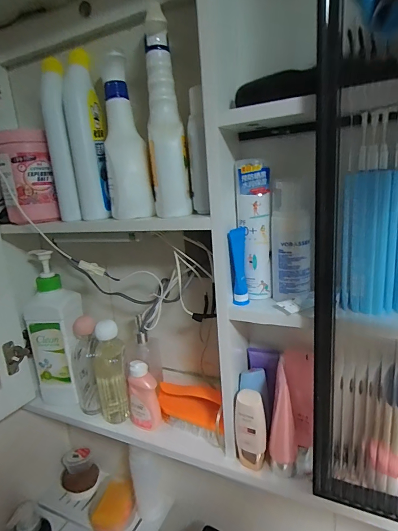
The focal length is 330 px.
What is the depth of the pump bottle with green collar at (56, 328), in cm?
60.4
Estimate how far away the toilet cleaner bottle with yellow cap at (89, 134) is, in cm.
49.1
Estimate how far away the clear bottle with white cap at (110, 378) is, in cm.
56.1
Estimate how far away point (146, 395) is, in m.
0.51
